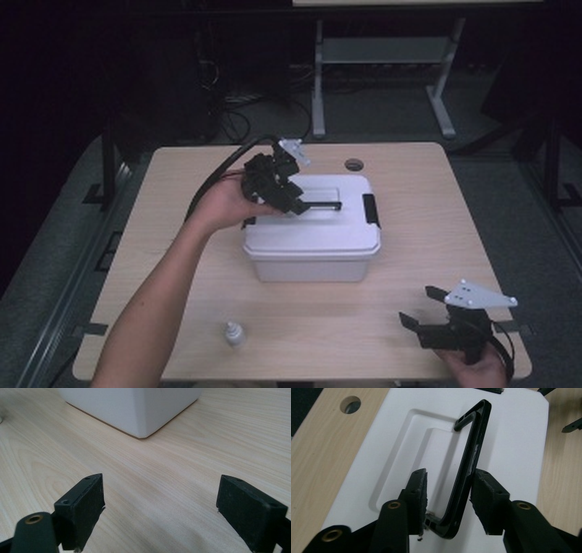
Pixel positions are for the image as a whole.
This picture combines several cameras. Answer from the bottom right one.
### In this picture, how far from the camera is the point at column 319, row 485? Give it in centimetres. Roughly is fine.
29

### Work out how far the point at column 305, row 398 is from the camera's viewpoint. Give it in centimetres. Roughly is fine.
128

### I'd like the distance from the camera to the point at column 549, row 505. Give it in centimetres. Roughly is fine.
26

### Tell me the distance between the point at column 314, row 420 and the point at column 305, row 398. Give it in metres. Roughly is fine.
1.37

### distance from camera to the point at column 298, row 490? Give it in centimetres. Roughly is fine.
29

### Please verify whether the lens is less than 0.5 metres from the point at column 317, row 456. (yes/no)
yes

